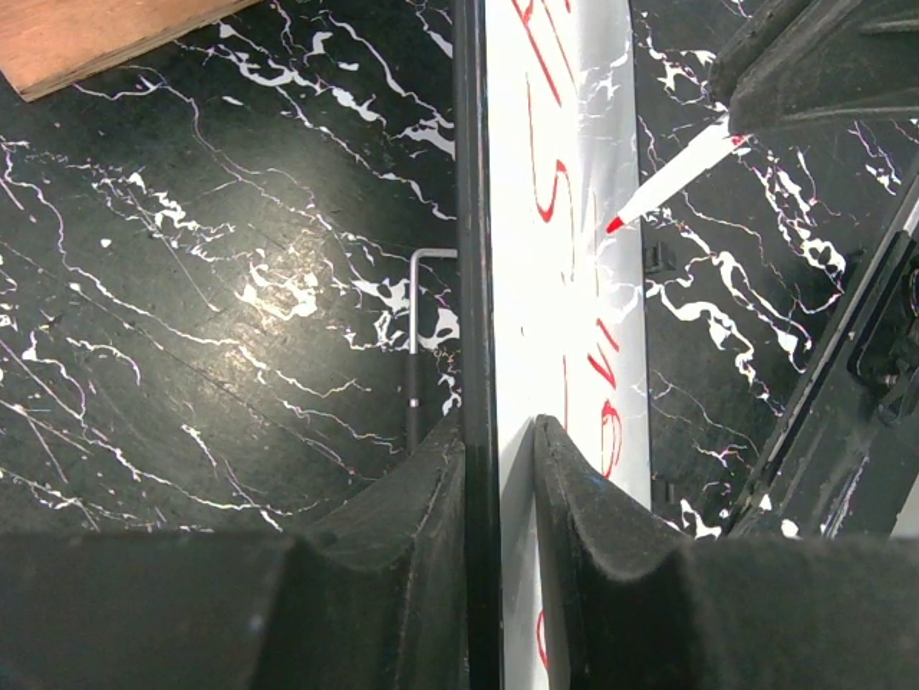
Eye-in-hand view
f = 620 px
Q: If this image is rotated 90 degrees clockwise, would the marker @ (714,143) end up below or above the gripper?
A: Below.
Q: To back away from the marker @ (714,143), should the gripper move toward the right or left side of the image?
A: Left.
